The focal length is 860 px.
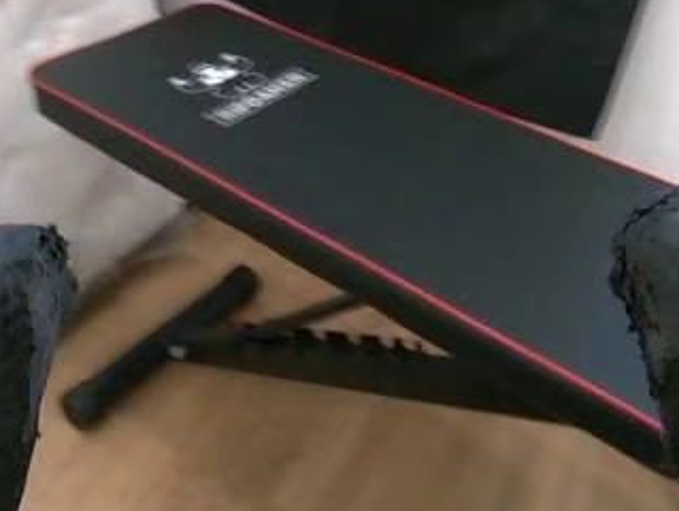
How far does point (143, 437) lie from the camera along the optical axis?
0.990 m

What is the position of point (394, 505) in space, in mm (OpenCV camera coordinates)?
(55, 263, 965)

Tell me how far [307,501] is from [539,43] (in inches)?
21.80

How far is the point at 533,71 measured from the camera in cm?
95.6

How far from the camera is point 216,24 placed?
2.769 feet

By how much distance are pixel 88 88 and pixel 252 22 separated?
0.200 m

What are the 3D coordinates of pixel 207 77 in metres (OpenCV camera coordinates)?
(-0.124, -0.166, 0.784)

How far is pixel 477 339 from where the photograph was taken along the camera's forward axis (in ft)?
1.908

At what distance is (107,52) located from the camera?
0.785 m

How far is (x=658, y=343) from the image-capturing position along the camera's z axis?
0.098 metres

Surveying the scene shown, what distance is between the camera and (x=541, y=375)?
1.859ft

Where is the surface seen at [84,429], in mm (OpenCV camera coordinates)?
(-293, 197, 984)

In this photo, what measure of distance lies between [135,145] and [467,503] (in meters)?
0.534

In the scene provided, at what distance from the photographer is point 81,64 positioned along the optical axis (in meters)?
0.764

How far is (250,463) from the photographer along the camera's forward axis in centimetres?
98.2
